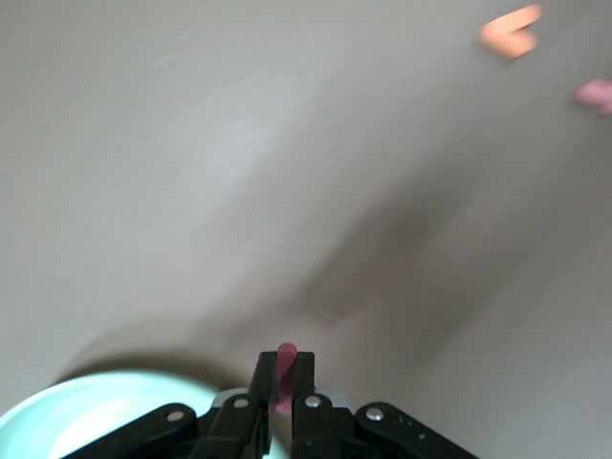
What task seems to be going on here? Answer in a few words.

Moving small pieces, probably into a dish

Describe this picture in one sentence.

A black gripper holds a small pink piece next to a pale teal round dish on a grey surface, with an orange piece and another pink piece lying farther away.

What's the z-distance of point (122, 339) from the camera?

22.3 cm

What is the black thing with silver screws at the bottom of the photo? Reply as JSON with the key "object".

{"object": "gripper"}

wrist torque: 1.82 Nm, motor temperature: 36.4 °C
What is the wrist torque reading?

The wrist torque is 1.82 Nm.

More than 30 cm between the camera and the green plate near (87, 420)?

No

